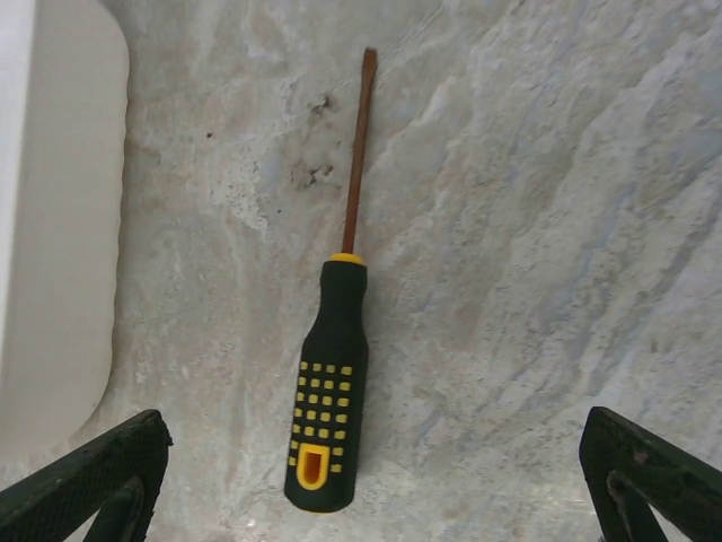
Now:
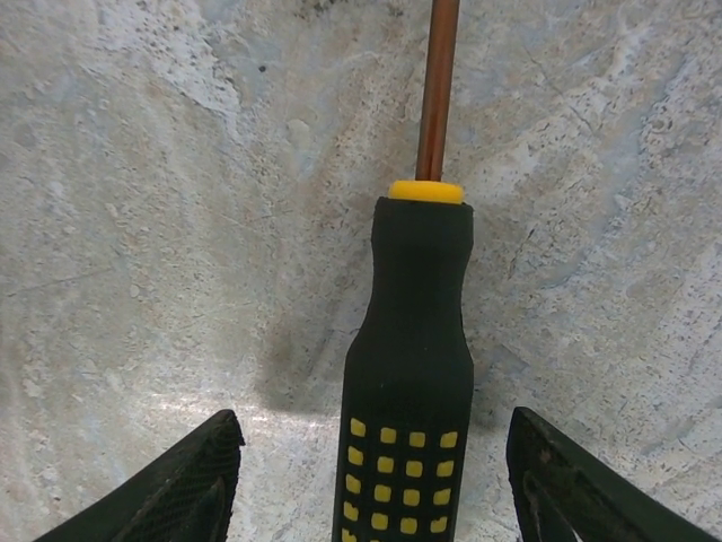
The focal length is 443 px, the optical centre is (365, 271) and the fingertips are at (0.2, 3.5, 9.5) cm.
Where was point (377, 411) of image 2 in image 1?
[312, 355]
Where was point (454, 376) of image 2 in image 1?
[350, 337]
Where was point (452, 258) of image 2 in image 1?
[357, 288]
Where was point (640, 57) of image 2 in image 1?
[445, 202]
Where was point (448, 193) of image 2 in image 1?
[355, 258]
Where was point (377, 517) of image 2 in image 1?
[310, 412]
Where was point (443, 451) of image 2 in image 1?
[343, 376]
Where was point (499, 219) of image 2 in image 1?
[387, 277]
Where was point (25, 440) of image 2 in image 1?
[128, 411]
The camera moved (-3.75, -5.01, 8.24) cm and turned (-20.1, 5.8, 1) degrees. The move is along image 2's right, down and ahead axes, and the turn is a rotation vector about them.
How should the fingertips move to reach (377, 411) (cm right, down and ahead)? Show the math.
In image 1: (312, 355)
Lens distortion: small
Without the rotation = (312, 355) rotated by (20.1, -5.8, -1) degrees = (266, 199)
Shift in y = 199 − 411 = -212 px
Pixels from centre = 199 − 271 = -72 px
Depth = (focal length × move down − pixels from centre × move ahead) ÷ shift = (443 × (-5.01) − (-72) × 8.24) ÷ (-212) = (-2219.43 − (-593.28)) ÷ (-212) = -1626.15 ÷ (-212) = 7.7 cm
Right of the camera = (x − centre x) × depth ÷ focal length = (377 − 365) × 7.7 ÷ 443 = 0.2 cm
Down from the camera = (y − centre y) × depth ÷ focal length = (411 − 271) × 7.7 ÷ 443 = 2.4 cm
Offset = (right, down, depth) − fingertips = (0.2, 2.4, 7.7) − (0.2, 3.5, 9.5) = (0.0, -1.1, -1.8) cm
If I closed now, would that point be between the fingertips? maybe
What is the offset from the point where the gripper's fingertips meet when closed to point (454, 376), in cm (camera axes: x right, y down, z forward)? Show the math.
In image 1: (350, 337)
Lens distortion: small
Without the rotation = (350, 337) rotated by (20.1, -5.8, -1) degrees = (304, 180)
Shift in y = 180 − 376 = -196 px
Pixels from centre = 180 − 271 = -91 px
Depth = (focal length × move down − pixels from centre × move ahead) ÷ shift = (443 × (-5.01) − (-91) × 8.24) ÷ (-196) = (-2219.43 − (-749.84)) ÷ (-196) = -1469.59 ÷ (-196) = 7.5 cm
Right of the camera = (x − centre x) × depth ÷ focal length = (454 − 365) × 7.5 ÷ 443 = 1.5 cm
Down from the camera = (y − centre y) × depth ÷ focal length = (376 − 271) × 7.5 ÷ 443 = 1.8 cm
Offset = (right, down, depth) − fingertips = (1.5, 1.8, 7.5) − (0.2, 3.5, 9.5) = (1.3, -1.7, -2.0) cm
If I closed now, would that point be between the fingertips? no
